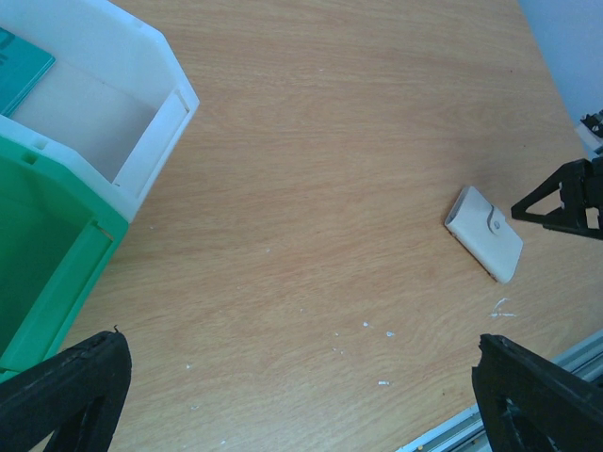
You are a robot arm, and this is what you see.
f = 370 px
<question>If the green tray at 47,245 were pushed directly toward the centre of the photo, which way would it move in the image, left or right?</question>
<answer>Right</answer>
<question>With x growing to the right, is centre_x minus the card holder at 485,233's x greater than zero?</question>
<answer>No</answer>
